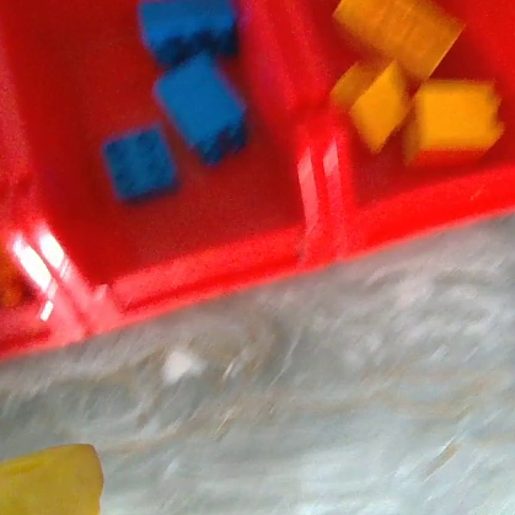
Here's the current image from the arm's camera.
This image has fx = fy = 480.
Operator: Should a gripper that must stay clear of the yellow block seen at column 373, row 92 avoid moving right from the blue lego seen at column 196, row 95, as seen by the camera?
Robot: yes
Operator: If the blue lego seen at column 196, row 95 had been mistakenly moved to exactly where the yellow block seen at column 373, row 92 is, which way would it need to go back in the image, right or left?
Robot: left
